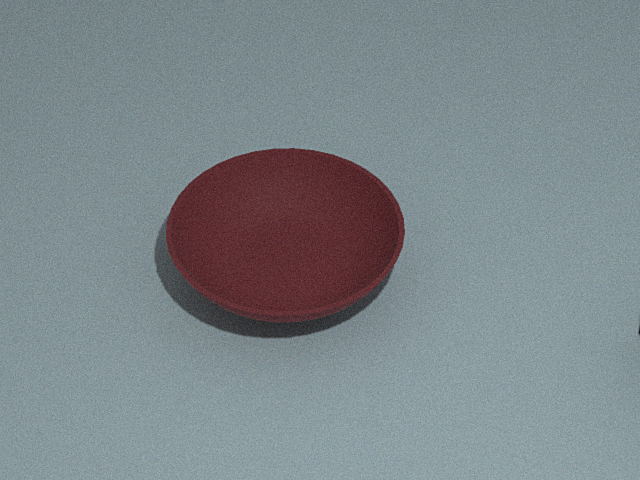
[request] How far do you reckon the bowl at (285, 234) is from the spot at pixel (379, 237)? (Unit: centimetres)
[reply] Around 5.6 centimeters
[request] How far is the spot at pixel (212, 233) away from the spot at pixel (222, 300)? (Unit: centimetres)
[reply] Around 7.5 centimeters
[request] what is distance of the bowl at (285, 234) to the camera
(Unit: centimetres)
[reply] Around 93.5 centimeters
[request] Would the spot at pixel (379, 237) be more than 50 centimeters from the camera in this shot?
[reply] Yes
